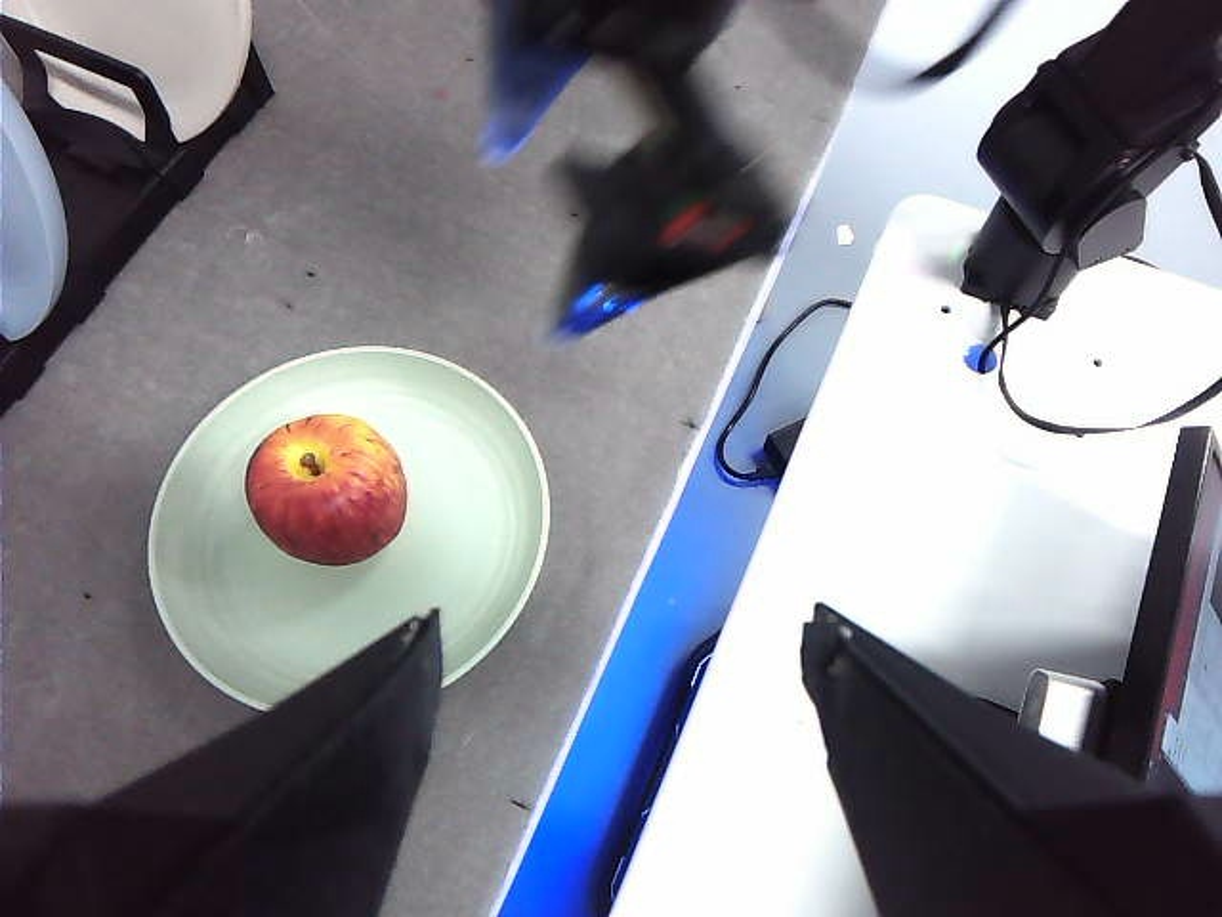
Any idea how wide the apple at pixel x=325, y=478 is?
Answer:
6.7 centimeters
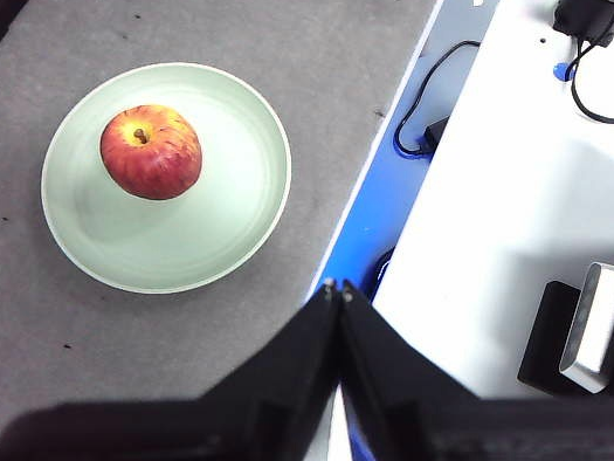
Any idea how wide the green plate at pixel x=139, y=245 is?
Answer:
20.3 centimeters
